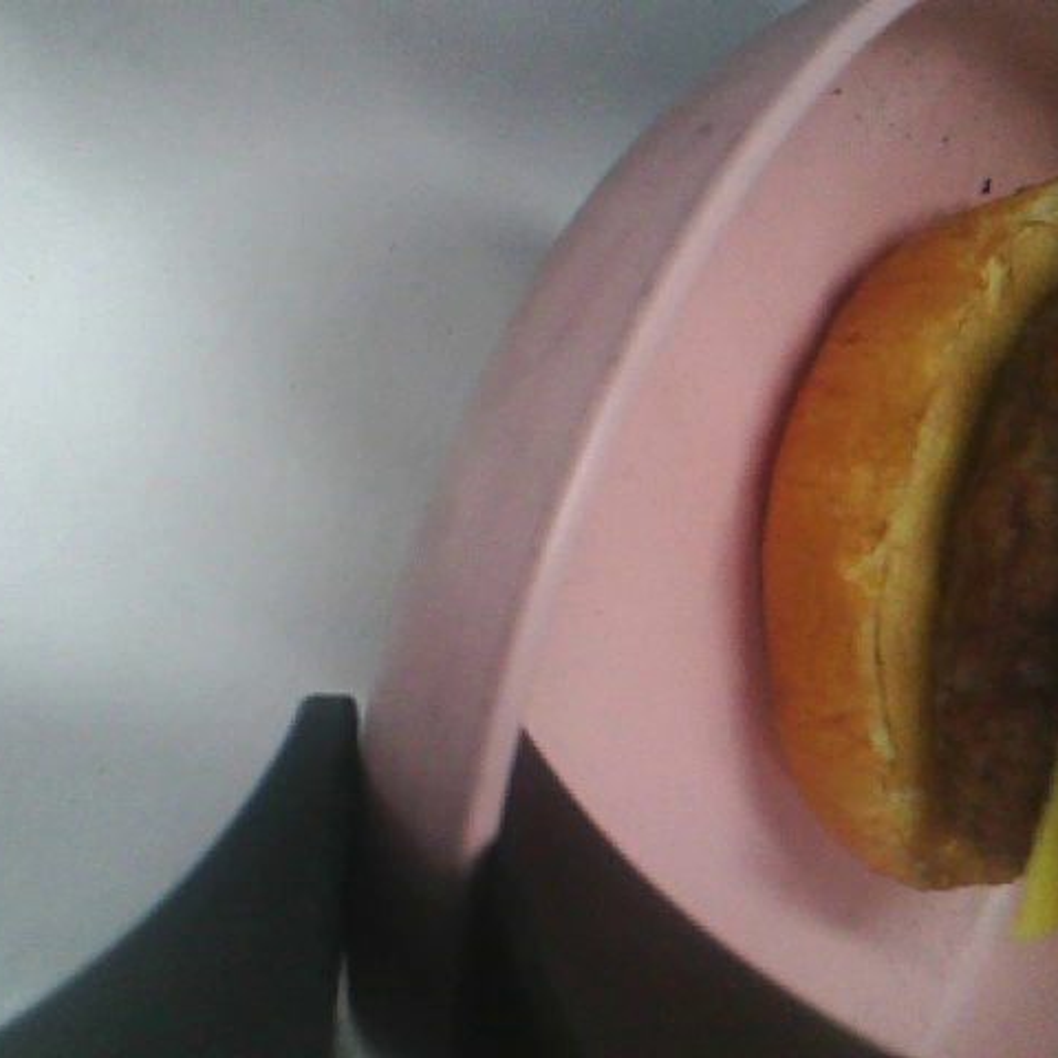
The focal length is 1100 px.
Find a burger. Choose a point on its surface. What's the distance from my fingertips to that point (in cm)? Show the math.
Where the fingertips would meet: pixel (395, 772), depth ~ 12.0 cm
Burger: pixel (922, 574), depth ~ 13.3 cm
Forward = object depth - fingertip depth = 13.3 - 12.0 = 1.3 cm
Right of the fingertips ~ 6.3 cm
Down from the fingertips ~ -2.1 cm
Straight-line distance = sqrt(forward**2 + right**2 + down**2) = sqrt(1.3**2 + 6.3**2 + (-2.1)**2) = 6.8 cm
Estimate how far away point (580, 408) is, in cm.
8.3
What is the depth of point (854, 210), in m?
0.141
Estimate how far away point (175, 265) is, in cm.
22.3
